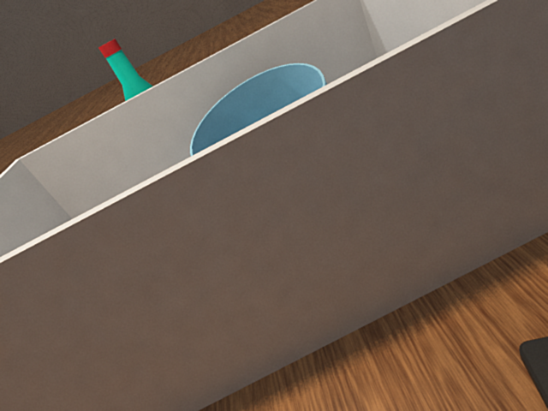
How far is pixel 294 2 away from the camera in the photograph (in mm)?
2442

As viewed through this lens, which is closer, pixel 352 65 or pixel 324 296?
pixel 324 296

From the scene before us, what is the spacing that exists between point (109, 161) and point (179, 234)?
1.363 ft

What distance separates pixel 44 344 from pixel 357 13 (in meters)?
0.599

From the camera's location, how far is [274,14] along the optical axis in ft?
7.948

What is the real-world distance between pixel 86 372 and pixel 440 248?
0.318m

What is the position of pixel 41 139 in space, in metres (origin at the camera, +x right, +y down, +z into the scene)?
(-1.441, -0.411, 2.440)

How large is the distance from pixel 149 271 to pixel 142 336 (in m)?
0.065

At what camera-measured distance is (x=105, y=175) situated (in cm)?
64.7

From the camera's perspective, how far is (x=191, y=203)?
27.6cm

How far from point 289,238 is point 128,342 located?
0.513 ft

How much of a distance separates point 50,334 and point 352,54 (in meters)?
0.571

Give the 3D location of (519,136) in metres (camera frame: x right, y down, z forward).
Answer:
(0.193, -0.054, 0.310)

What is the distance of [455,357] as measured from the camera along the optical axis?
12.25 inches

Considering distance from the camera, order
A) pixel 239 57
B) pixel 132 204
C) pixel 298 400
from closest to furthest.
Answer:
1. pixel 132 204
2. pixel 298 400
3. pixel 239 57

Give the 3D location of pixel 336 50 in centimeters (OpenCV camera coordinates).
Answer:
(10.2, -25.1, 63.5)

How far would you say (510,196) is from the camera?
13.24 inches

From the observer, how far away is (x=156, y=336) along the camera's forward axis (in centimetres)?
32.3

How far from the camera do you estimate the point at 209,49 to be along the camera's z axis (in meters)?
2.421

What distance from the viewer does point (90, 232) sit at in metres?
0.269

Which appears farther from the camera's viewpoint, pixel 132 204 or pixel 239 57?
pixel 239 57

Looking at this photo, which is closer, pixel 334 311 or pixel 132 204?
pixel 132 204

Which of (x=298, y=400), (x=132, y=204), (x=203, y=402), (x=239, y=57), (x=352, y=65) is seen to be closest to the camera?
(x=132, y=204)
